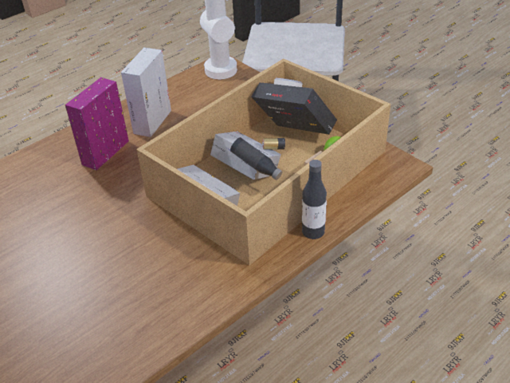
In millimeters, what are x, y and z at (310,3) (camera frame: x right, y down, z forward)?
(362, -1228, 4247)

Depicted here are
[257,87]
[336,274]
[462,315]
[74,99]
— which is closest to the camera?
[74,99]

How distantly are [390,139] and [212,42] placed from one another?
1.252m

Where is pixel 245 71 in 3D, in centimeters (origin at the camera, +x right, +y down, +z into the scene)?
(-3.6, -42.8, 231.8)

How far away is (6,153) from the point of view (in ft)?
10.419

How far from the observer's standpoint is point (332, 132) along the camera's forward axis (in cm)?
202.4

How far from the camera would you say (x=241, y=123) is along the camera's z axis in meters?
2.009

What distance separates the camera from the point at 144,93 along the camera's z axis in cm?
194.9

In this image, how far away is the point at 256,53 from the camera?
9.486ft

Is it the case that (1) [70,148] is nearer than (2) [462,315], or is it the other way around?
(1) [70,148]

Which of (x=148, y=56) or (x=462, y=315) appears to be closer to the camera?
(x=148, y=56)

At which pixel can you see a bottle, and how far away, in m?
(314, 203), 1.605 m

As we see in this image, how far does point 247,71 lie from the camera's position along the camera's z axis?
2318mm

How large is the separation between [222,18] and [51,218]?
2.833ft

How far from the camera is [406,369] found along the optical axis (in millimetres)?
2199

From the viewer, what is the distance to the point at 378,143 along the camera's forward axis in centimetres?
189.3

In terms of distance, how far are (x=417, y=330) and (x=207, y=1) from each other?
1347 mm

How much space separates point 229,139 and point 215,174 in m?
0.113
